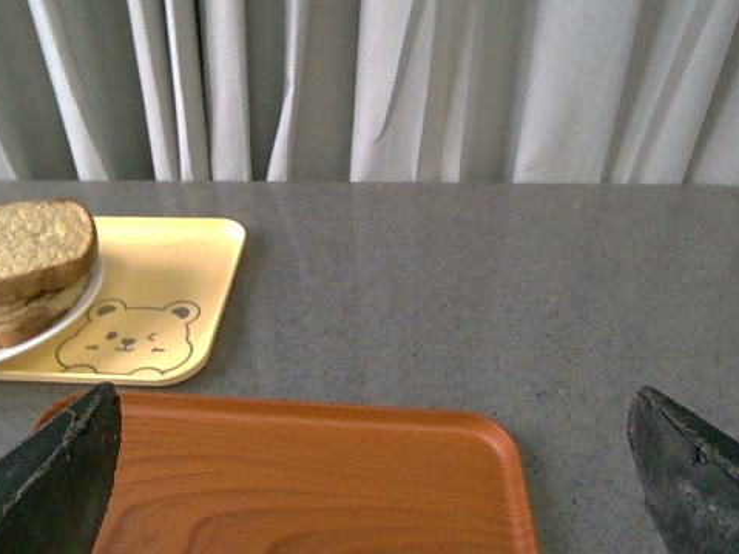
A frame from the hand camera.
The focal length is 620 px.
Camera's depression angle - 34 deg
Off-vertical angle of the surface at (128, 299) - 89 deg
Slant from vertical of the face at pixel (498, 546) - 88 deg
